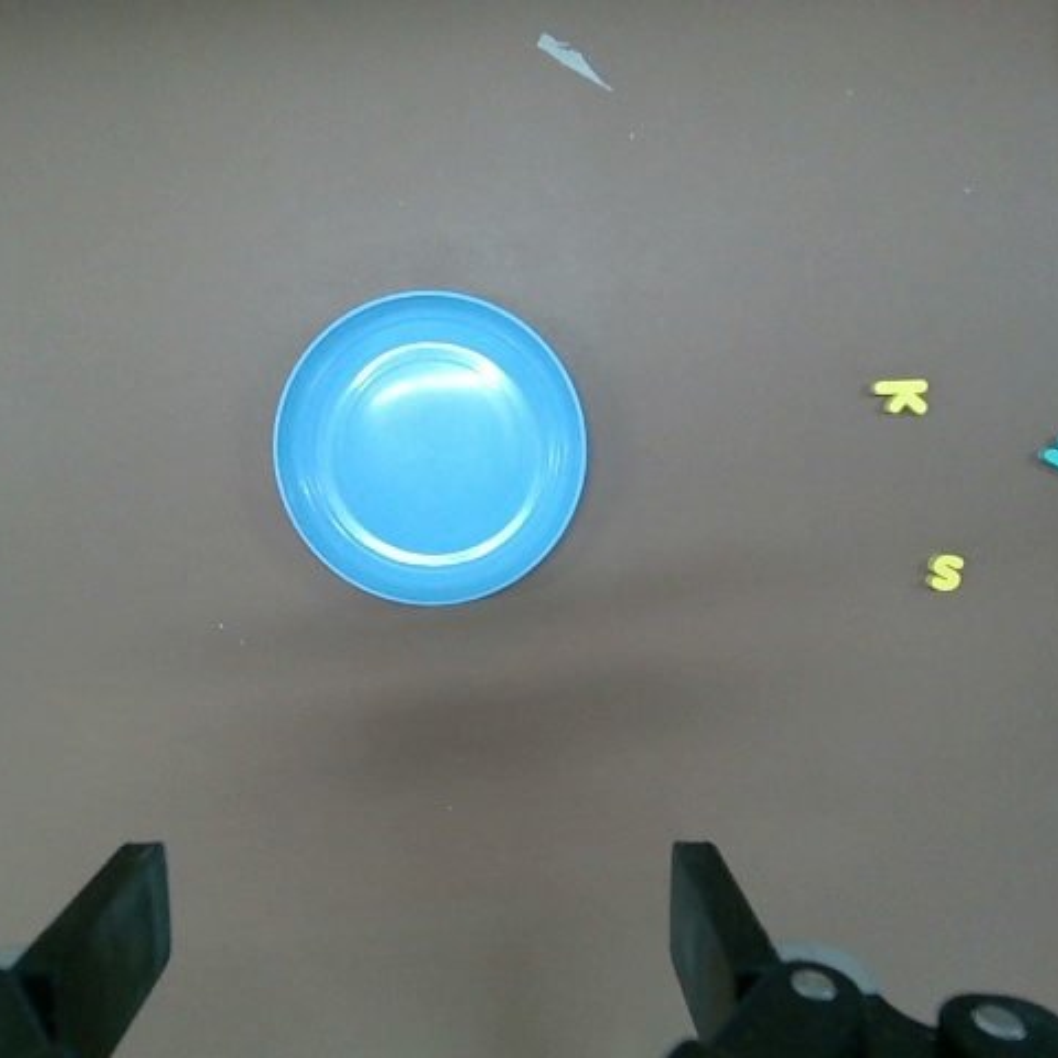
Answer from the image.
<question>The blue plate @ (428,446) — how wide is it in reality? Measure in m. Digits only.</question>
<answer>0.201</answer>
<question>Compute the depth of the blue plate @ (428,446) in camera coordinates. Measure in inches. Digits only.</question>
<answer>21.8</answer>
